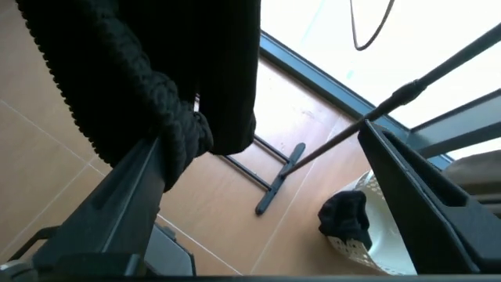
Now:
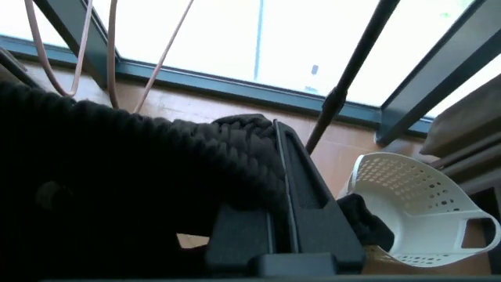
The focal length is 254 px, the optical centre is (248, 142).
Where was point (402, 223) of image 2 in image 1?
[384, 236]
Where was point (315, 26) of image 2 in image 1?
[391, 25]
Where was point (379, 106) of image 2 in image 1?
[410, 128]
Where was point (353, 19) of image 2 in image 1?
[431, 33]
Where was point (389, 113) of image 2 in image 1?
[416, 138]
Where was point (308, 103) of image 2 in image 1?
[346, 97]
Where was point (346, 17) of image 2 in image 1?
[425, 29]
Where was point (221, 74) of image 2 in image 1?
[277, 36]
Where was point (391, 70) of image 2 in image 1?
[439, 98]
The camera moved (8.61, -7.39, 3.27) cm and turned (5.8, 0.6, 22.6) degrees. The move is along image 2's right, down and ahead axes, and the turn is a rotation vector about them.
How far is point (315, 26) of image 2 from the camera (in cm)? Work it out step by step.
Match in image 1: (391, 25)
Lens distortion: small
Without the rotation = (391, 25) rotated by (-5.8, -0.6, -22.6) degrees = (333, 13)
Shift in x = 333 - 315 = 18 px
Pixels from centre = 333 - 248 = 85 px
Depth = (focal length * move right - pixels from centre * move ahead) / shift = (254 * 8.61 - 85 * 3.27) / 18 = (2186.94 - 277.95) / 18 = 1908.99 / 18 = 106.1 cm
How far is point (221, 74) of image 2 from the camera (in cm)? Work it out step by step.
Match in image 1: (277, 36)
Lens distortion: small
Without the rotation = (277, 36) rotated by (-5.8, -0.6, -22.6) degrees = (237, 62)
Shift in x = 237 - 221 = 16 px
Pixels from centre = 237 - 248 = -11 px
Depth = (focal length * move right - pixels from centre * move ahead) / shift = (254 * 8.61 - (-11) * 3.27) / 16 = (2186.94 - (-35.97)) / 16 = 2222.91 / 16 = 138.9 cm
